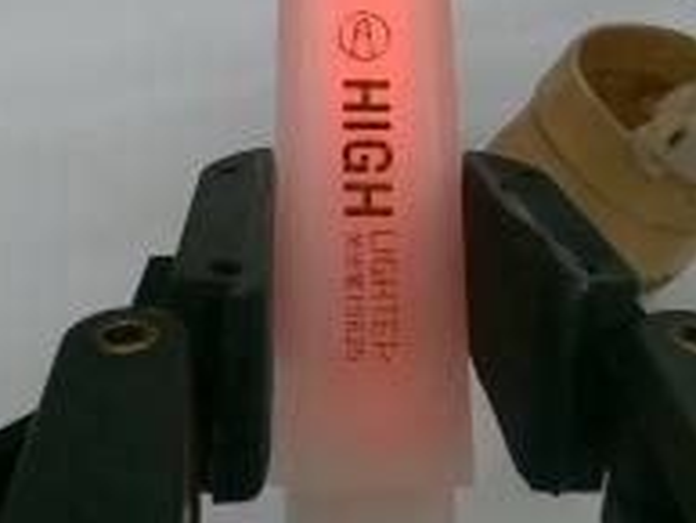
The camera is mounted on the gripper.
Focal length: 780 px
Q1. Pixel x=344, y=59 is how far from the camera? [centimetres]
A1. 9.3cm

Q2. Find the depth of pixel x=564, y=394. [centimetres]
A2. 7.9cm

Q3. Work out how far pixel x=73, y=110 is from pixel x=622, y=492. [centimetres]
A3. 22.0cm

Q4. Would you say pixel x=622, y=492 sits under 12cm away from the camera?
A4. Yes

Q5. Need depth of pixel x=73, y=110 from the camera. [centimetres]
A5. 25.0cm

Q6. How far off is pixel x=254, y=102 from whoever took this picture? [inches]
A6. 11.0in

